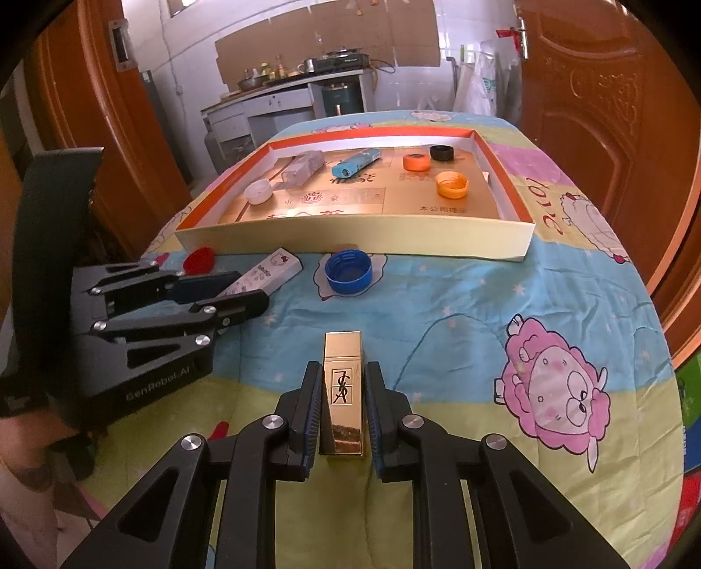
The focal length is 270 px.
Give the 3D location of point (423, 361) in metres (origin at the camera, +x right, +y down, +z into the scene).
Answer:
(0.040, 0.031, 0.131)

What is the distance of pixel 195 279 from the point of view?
160 millimetres

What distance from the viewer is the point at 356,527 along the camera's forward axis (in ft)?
0.276

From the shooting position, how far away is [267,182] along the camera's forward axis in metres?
0.264

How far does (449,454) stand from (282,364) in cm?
10.5

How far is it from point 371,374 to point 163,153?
0.391 metres

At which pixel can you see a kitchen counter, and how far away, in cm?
[280,94], 130.5 cm

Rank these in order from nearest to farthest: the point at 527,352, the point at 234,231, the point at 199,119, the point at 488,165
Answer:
the point at 527,352 → the point at 234,231 → the point at 488,165 → the point at 199,119

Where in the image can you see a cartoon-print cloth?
(503, 306)

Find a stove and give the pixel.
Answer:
[344,57]

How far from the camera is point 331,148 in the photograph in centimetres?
33.8

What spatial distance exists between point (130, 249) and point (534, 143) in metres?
1.141

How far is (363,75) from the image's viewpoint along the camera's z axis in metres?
1.192

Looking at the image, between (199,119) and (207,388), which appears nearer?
(207,388)

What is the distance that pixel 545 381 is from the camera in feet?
0.354

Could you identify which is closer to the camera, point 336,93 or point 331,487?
point 331,487

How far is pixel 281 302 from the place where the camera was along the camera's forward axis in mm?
173

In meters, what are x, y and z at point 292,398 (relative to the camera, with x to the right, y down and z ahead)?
(-0.019, 0.035, 0.091)

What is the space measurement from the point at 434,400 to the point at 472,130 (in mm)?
329

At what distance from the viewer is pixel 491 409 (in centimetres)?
10.7
